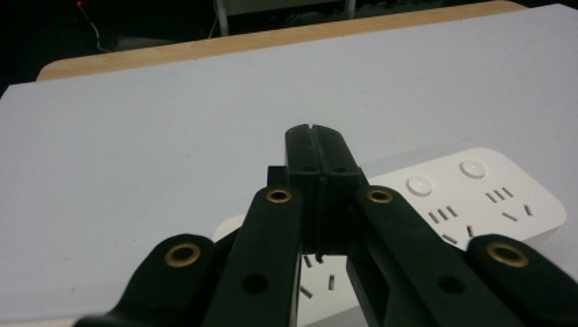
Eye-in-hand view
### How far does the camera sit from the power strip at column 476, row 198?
approximately 18 cm

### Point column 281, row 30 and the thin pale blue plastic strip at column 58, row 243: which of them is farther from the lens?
I can't see the thin pale blue plastic strip here.

